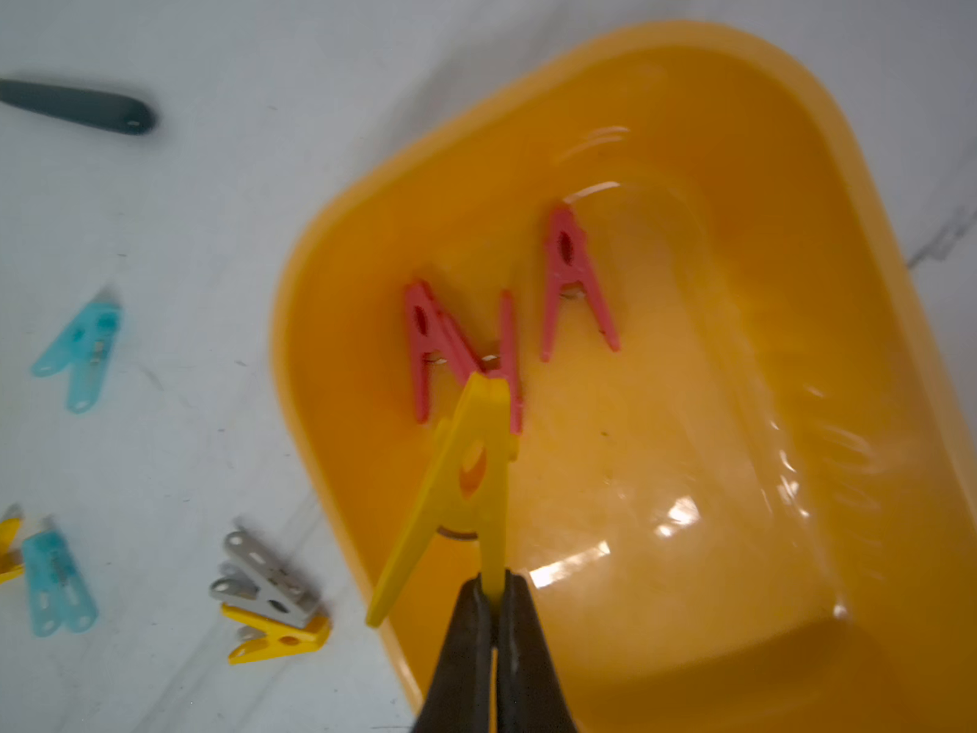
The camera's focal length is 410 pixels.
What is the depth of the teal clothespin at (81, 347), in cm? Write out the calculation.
True span ≈ 2.9 cm
Edge pixels: (63, 331), (105, 368)
Span in pixels = √((105 - 63)² + (368 - 331)²) = 56 px
Distance = focal length × true span / span in pixels = 410 × 2.9 / 56 = 21.2 cm
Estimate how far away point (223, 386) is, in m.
0.206
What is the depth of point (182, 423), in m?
0.213
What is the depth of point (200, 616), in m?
0.225
